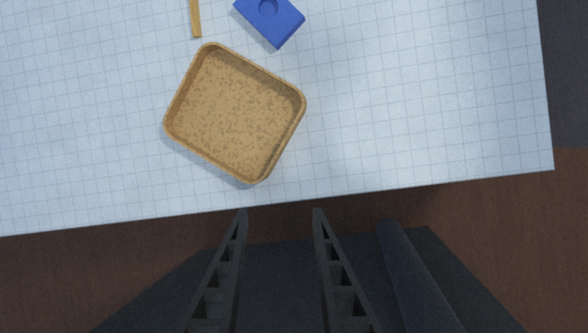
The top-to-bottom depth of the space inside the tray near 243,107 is 2.3 centimetres.
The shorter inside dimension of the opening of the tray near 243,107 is 12.6 centimetres.
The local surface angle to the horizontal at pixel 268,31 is 0°.
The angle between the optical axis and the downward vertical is 9°.
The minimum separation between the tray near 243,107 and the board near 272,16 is 2.9 centimetres.
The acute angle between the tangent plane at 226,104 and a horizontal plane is 0°.
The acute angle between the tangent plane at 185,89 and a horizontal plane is 88°.
